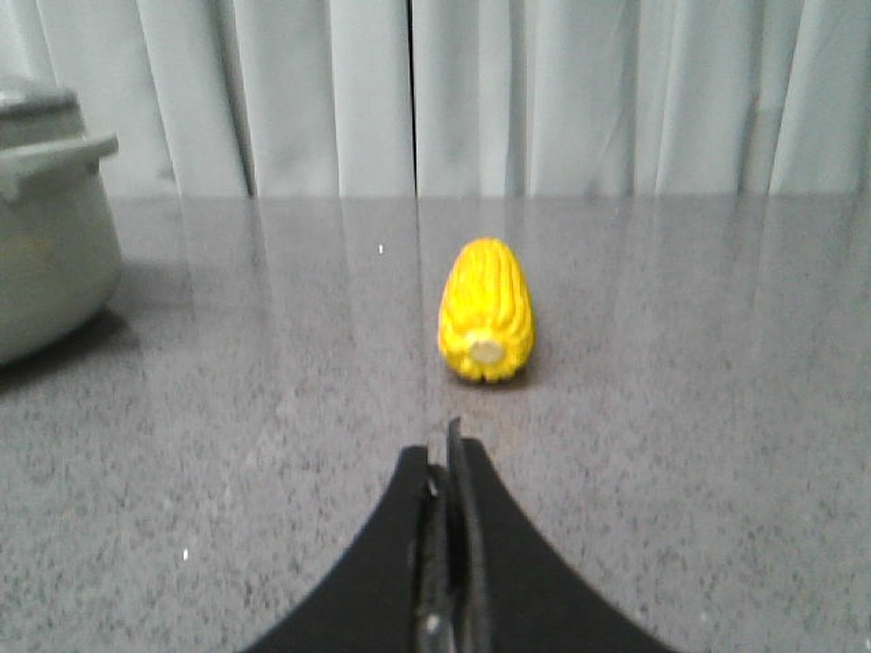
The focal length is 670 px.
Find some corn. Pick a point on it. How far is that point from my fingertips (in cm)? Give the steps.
Where the fingertips would meet: pixel (448, 494), depth: about 11.7 cm
Corn: pixel (486, 310), depth: about 34.2 cm
Ahead = object depth - fingertip depth = 34.2 - 11.7 = 22.5 cm
Right of the fingertips: about 2.5 cm
Down from the fingertips: about -3.2 cm
Straight-line distance = sqrt(ahead^2 + right^2 + down^2) = sqrt(22.5^2 + 2.5^2 + (-3.2)^2) = 22.9 cm
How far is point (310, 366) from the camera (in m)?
0.38
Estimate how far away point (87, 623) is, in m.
0.22
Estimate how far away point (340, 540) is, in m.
0.25
